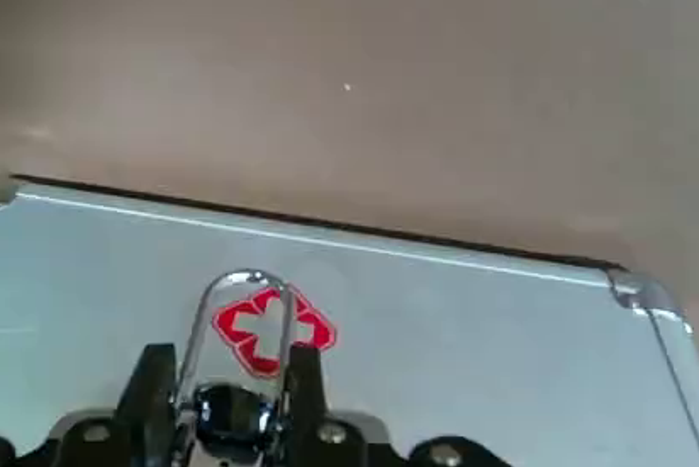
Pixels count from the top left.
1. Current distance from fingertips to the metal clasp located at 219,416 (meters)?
~0.014 m.
